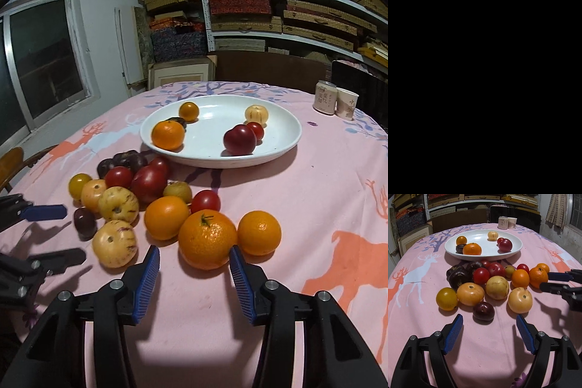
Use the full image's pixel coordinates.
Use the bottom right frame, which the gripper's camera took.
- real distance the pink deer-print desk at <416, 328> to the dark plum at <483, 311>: 5.0 inches.
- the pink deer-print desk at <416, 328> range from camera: 4.7 inches.
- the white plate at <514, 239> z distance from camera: 11.4 inches.
